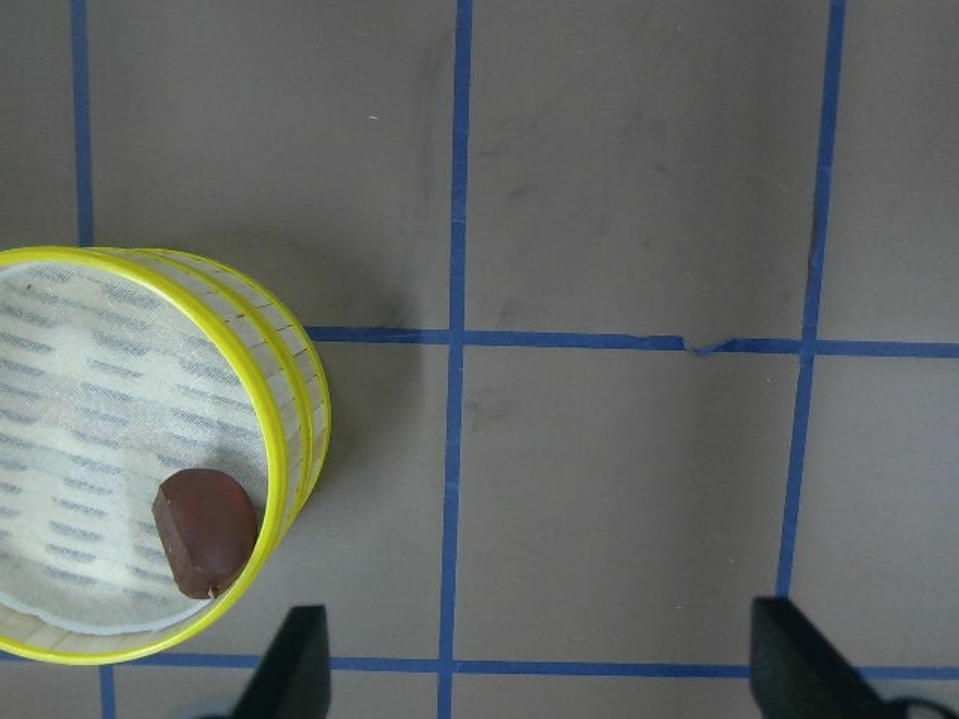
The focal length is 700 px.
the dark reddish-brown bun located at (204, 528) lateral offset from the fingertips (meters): 0.154 to the left
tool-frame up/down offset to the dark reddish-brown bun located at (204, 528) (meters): 0.049 down
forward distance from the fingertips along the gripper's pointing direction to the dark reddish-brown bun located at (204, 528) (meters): 0.190
